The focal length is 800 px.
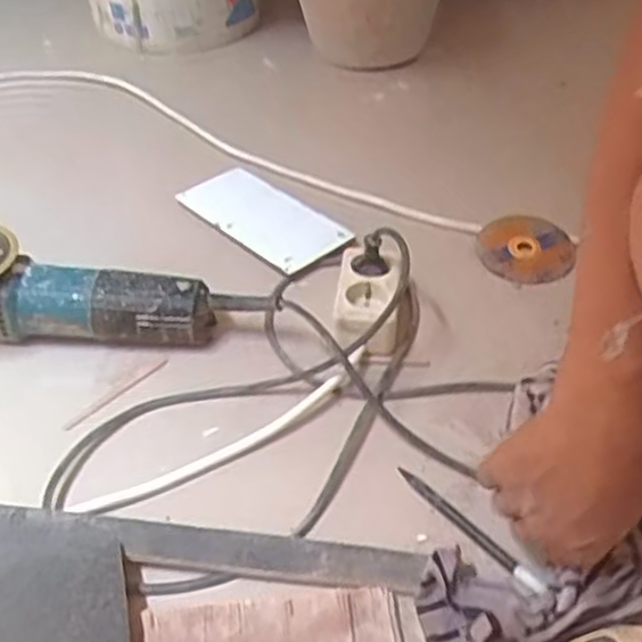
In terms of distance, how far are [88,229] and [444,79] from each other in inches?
21.57

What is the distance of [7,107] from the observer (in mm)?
1025

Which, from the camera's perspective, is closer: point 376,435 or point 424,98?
point 376,435

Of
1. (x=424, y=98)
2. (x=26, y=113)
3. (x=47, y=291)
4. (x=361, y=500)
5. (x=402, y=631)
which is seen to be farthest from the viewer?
(x=424, y=98)

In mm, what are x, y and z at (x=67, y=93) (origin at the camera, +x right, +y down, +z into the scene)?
(-343, -308, 1074)

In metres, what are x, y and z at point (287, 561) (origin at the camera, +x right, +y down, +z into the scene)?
(-0.023, 0.166, 0.555)

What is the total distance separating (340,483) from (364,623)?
11.6 centimetres

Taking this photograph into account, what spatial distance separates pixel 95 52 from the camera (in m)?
1.121

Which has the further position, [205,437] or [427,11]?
[427,11]

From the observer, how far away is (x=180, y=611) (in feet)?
1.720

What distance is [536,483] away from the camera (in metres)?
0.476

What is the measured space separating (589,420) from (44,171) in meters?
0.855

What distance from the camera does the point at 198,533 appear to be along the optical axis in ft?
1.844

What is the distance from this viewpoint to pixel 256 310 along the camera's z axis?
71.7cm

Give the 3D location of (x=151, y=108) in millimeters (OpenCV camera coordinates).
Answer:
(-229, -287, 1077)

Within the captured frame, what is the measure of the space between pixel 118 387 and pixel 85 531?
151mm

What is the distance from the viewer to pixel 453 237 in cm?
85.7

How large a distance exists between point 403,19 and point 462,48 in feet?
0.361

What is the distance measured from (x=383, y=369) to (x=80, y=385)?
0.888 ft

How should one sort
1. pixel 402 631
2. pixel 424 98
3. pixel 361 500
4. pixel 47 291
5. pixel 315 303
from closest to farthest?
pixel 402 631, pixel 361 500, pixel 47 291, pixel 315 303, pixel 424 98

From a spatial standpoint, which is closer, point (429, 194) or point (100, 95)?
point (100, 95)

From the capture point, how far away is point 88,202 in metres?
1.085

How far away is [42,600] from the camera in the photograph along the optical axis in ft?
1.674
